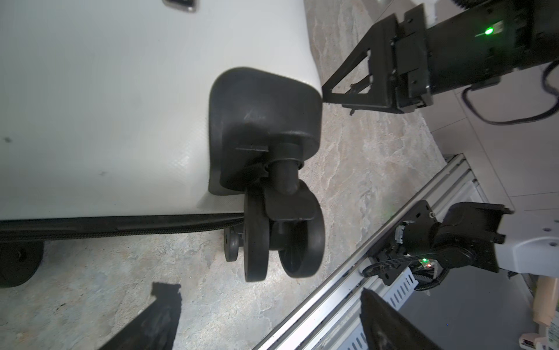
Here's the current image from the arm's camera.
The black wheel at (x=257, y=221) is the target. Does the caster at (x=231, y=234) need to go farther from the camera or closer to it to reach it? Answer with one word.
closer
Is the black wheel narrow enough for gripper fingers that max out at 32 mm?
yes
